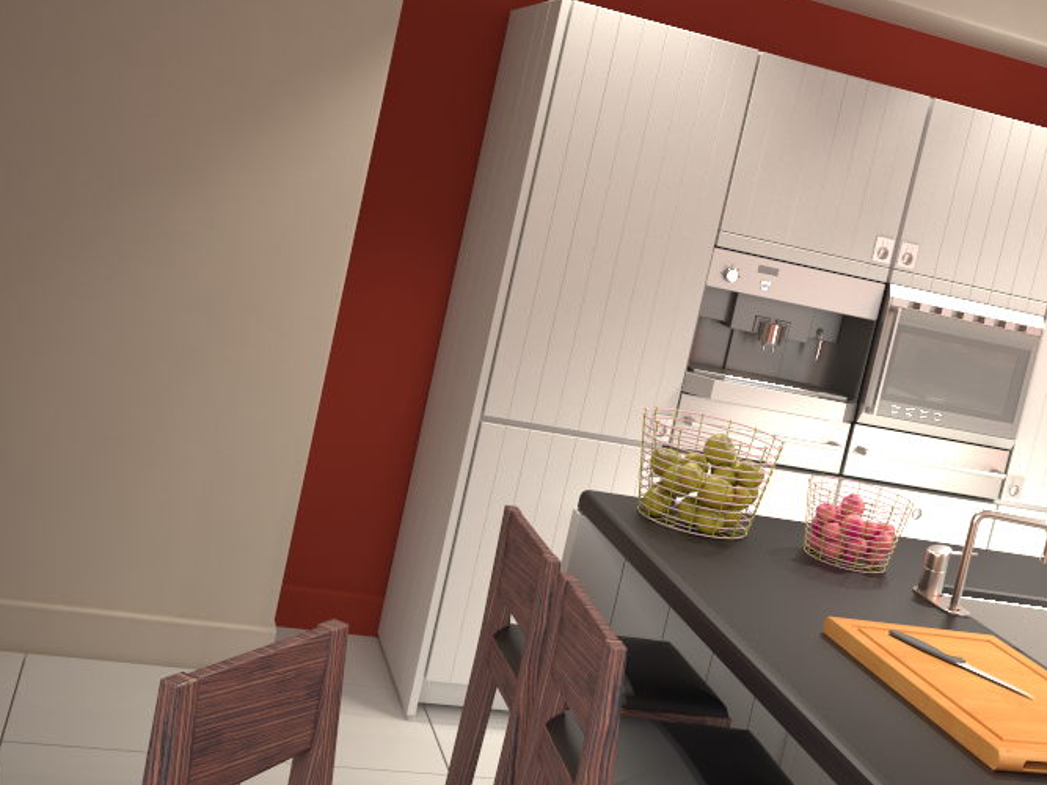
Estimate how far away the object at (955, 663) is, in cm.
247.0
